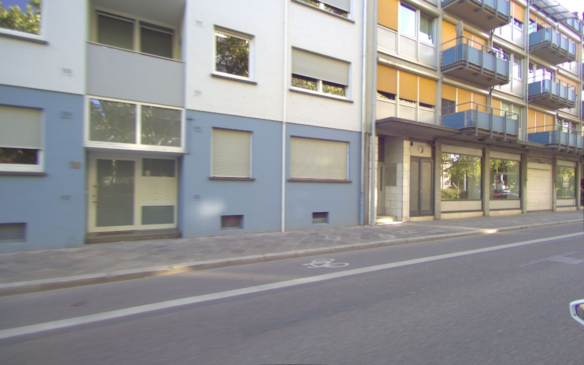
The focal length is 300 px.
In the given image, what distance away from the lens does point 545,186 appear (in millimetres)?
19303

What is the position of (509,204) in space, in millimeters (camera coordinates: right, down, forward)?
(12143, 1093, 16903)

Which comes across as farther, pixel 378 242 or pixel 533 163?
pixel 533 163

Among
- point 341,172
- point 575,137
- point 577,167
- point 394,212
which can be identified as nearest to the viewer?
point 341,172

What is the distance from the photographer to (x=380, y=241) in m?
8.47

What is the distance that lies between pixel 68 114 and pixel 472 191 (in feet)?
56.1

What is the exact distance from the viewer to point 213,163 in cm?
846

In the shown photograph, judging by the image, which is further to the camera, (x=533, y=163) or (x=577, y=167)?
(x=577, y=167)

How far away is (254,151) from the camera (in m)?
8.99

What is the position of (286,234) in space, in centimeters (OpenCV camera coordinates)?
(-23, 143, 883)

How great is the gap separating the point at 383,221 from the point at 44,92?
35.6ft

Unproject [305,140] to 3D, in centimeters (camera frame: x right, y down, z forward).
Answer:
(37, -141, 1002)

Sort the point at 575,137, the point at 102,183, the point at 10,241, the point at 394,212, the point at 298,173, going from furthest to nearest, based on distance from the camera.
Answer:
the point at 575,137, the point at 394,212, the point at 298,173, the point at 102,183, the point at 10,241

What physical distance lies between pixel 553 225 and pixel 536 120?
367 inches

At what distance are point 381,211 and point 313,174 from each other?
14.6ft

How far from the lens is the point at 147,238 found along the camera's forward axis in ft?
25.5

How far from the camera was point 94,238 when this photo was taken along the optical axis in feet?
23.6

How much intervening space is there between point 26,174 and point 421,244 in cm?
967

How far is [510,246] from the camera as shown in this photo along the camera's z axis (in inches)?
311

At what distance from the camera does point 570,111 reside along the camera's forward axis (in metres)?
21.3

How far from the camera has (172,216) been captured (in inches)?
353

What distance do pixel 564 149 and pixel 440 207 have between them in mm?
10702

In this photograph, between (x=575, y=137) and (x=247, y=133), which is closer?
(x=247, y=133)
